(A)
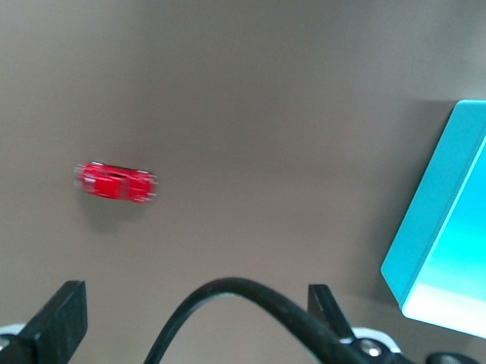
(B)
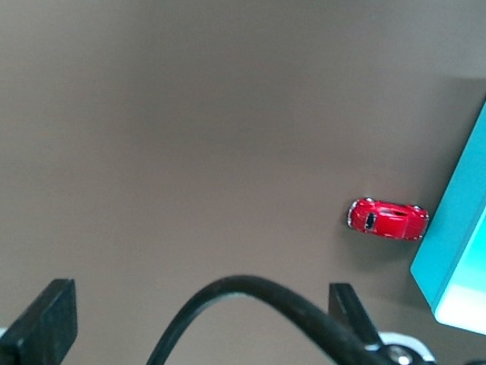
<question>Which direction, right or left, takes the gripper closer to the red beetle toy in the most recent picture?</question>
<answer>Right.</answer>
